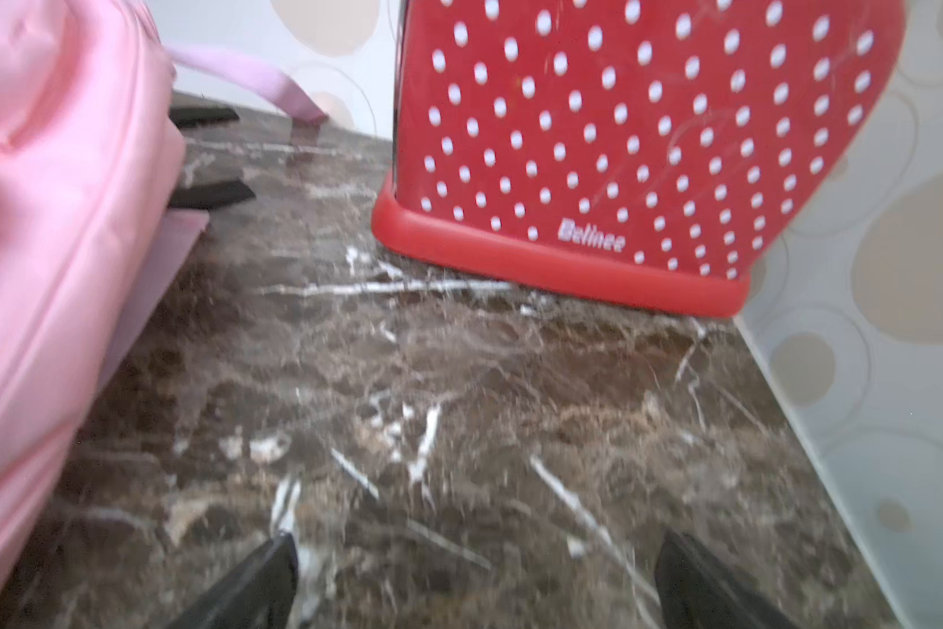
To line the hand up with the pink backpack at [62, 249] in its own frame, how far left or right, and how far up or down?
Move 5.8 in left and 2.1 in up.
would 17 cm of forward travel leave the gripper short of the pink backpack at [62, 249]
nope
